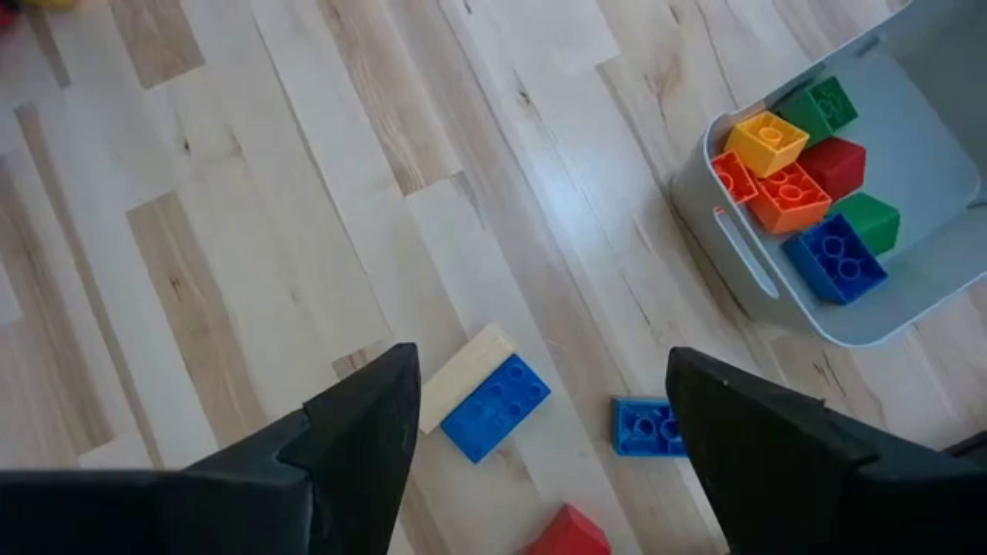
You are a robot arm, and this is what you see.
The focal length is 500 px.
Which horizontal direction in the image must a gripper holding the small blue block at pixel <498, 406> go to deliver it to the red block at pixel <835, 161>, left or right? -> right
In a copy of this image mirrored left-to-right, is the red block at pixel <835, 161> to the left or right of the small blue block at pixel <498, 406>? -> left
Measuring sideways from the yellow block at pixel <765, 141>, which edge of the frame, right or left, could a ruler reach in the shortest distance? -> right
If this image were spun half a turn, would the gripper appear left of the yellow block at pixel <765, 141>? -> no
Were the photo printed and hung upside down on a wall, which of the red block at pixel <835, 161> or the small blue block at pixel <498, 406> would be seen nearer the ceiling? -> the small blue block
